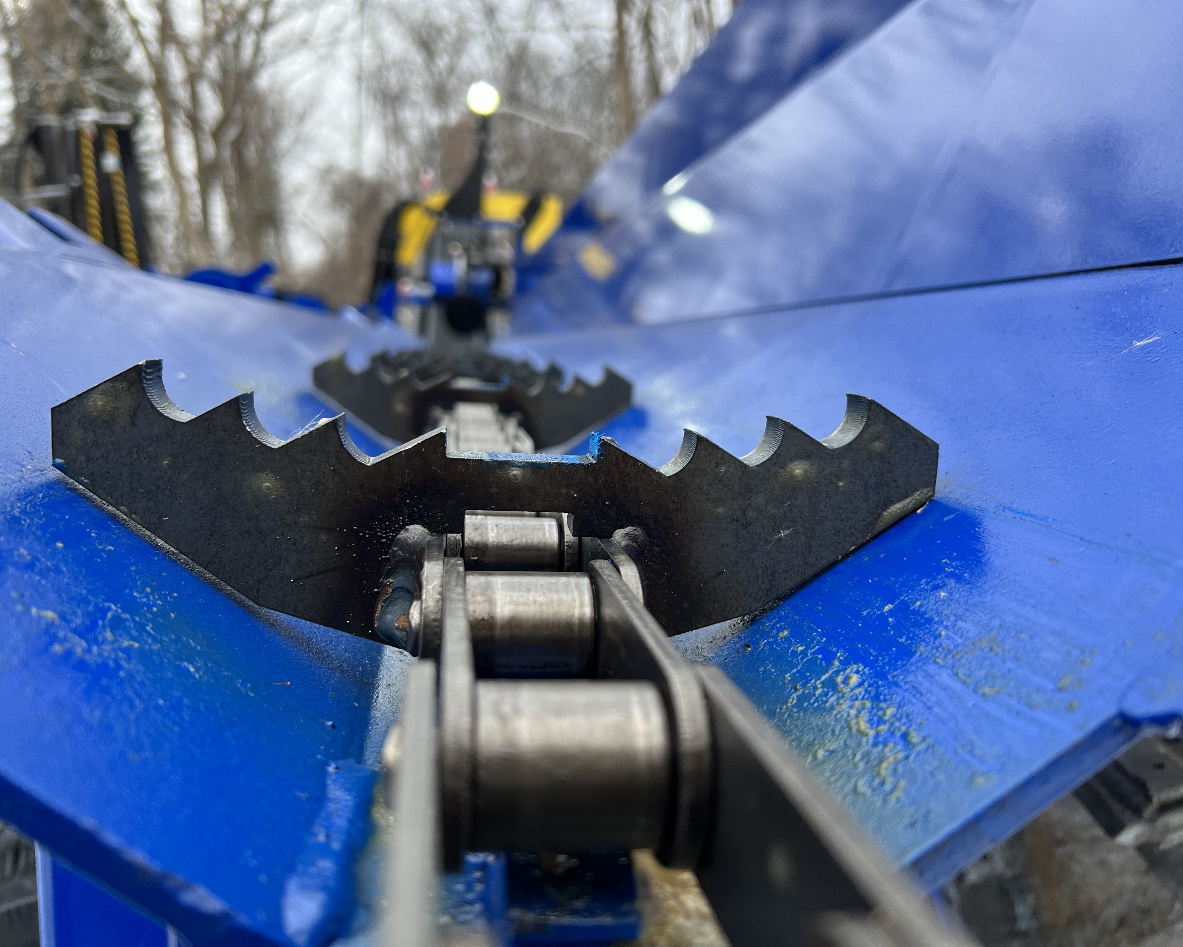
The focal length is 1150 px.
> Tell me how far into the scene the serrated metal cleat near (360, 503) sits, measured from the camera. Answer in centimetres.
I'd estimate 28.6 cm.
